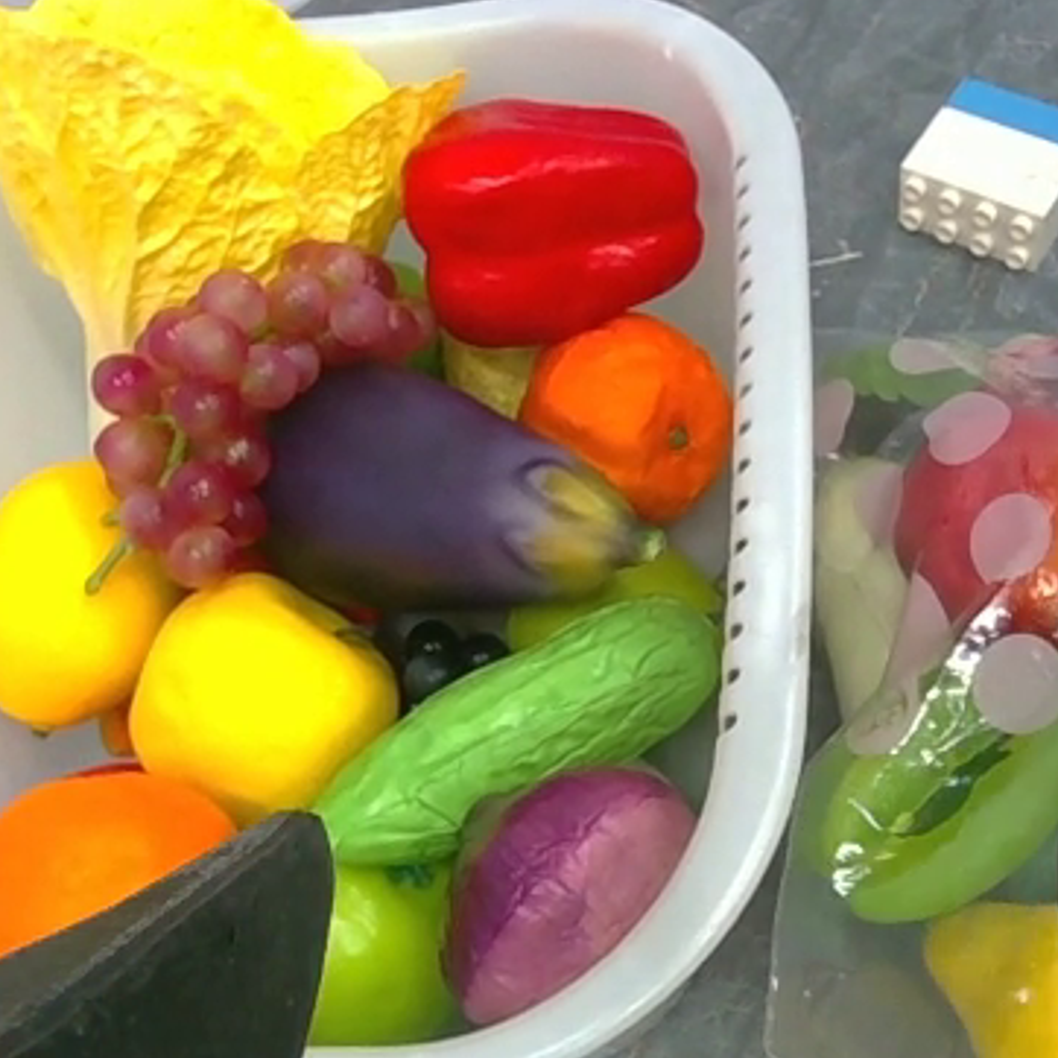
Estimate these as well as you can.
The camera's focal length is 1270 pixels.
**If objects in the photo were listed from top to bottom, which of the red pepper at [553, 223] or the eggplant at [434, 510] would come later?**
the eggplant

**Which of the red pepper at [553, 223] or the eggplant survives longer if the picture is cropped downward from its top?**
the eggplant

